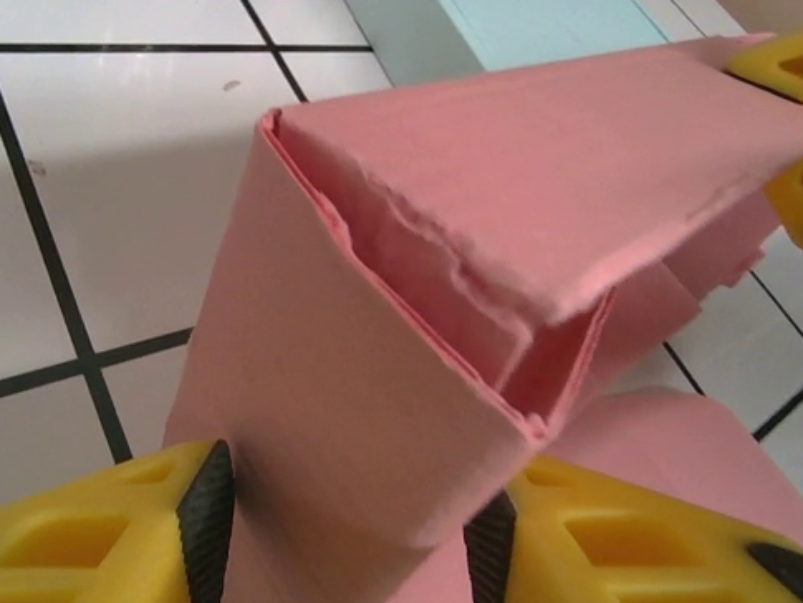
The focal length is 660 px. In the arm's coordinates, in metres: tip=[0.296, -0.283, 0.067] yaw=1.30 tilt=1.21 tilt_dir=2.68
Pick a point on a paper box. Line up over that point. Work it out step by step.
Paper box: pixel (358, 380)
Going straight down, the gripper lands at: (347, 472)
Error right in the image ≈ -0.014 m
Error up in the image ≈ -0.004 m
Image right, in the arm's axes = (cos(yaw), sin(yaw)) = (cos(1.30), sin(1.30)) = (0.267, 0.964)
Image up, in the arm's axes = (-sin(yaw), cos(yaw)) = (-0.964, 0.267)
Move = error right × image right + error up × image up = -0.014 × (0.267, 0.964) + (-0.004) × (-0.964, 0.267) = (0.000, -0.015) m
New position = tip + move = (0.296, -0.283) + (0.000, -0.015) = (0.296, -0.298) m
Length of the move = √(0.000² + (-0.015)²) = 0.015 m
Lined up before the move (within 0.02 m)? 0.015 < 0.02, so yes
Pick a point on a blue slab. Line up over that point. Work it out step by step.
Blue slab: pixel (509, 0)
Going straight down, the gripper lands at: (347, 472)
Error right in the image ≈ 0.078 m
Error up in the image ≈ 0.203 m
Image right, in the arm's axes = (cos(yaw), sin(yaw)) = (cos(1.30), sin(1.30)) = (0.267, 0.964)
Image up, in the arm's axes = (-sin(yaw), cos(yaw)) = (-0.964, 0.267)
Move = error right × image right + error up × image up = 0.078 × (0.267, 0.964) + 0.203 × (-0.964, 0.267) = (-0.175, 0.129) m
New position = tip + move = (0.296, -0.283) + (-0.175, 0.129) = (0.121, -0.154) m
Length of the move = √((-0.175)² + 0.129²) = 0.217 m
Lined up before the move (within 0.02 m)? 0.217 ≥ 0.02, so no
